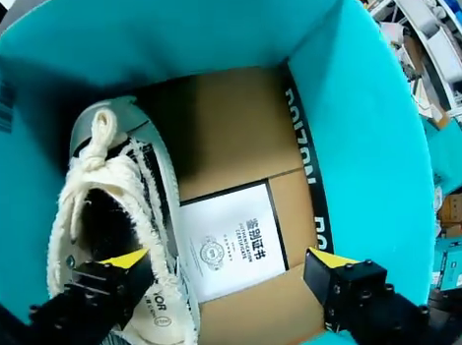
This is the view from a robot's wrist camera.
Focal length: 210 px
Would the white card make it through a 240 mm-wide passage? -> yes
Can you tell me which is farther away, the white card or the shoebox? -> Looks like the white card.
